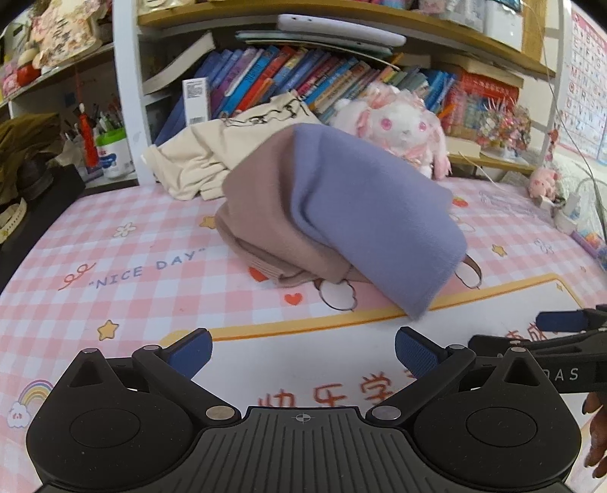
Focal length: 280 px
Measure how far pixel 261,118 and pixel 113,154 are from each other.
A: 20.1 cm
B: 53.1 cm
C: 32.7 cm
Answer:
C
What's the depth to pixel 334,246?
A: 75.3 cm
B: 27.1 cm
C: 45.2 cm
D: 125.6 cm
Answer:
B
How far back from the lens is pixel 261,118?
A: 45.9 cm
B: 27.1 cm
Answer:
A
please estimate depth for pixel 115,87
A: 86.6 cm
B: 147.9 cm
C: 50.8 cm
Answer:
C
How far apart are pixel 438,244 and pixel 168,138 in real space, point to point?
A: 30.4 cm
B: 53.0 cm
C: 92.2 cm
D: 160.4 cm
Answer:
B
